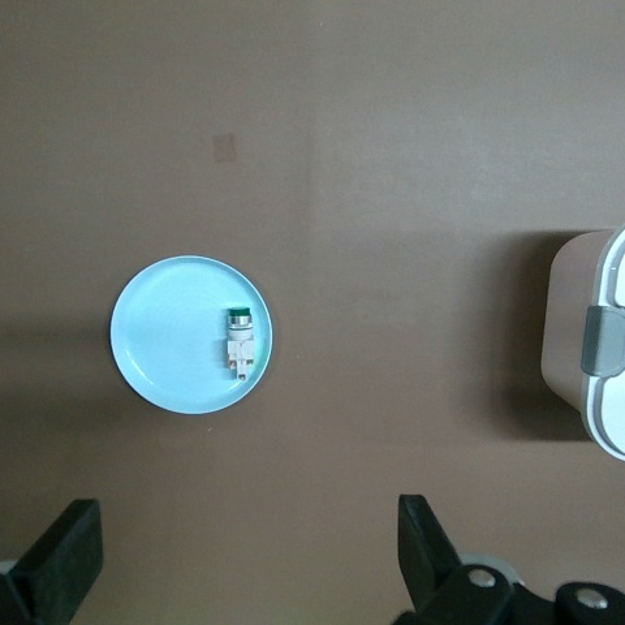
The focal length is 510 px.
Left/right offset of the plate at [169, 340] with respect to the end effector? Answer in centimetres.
left by 12.4 cm
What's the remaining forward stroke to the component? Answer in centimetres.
approx. 40.1 cm
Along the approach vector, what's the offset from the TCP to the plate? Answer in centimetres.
approx. 42.8 cm
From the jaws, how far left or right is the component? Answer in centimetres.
left by 4.2 cm
